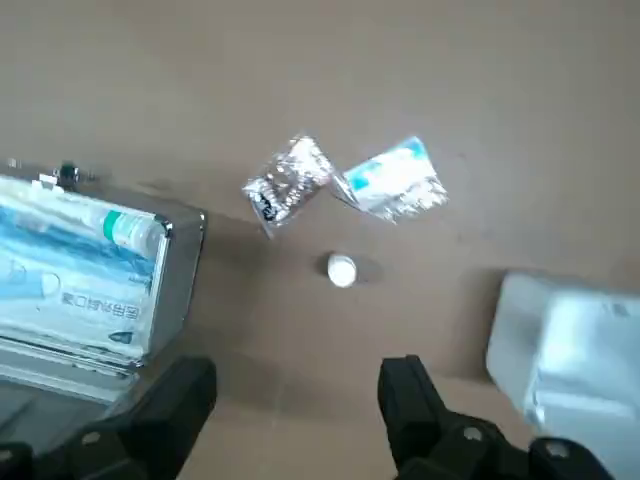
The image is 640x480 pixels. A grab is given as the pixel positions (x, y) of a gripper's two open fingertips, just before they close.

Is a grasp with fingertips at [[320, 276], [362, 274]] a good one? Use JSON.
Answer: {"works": true}

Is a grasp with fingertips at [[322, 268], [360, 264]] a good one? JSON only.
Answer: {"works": true}

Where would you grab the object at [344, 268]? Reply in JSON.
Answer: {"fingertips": [[320, 269], [362, 264]]}

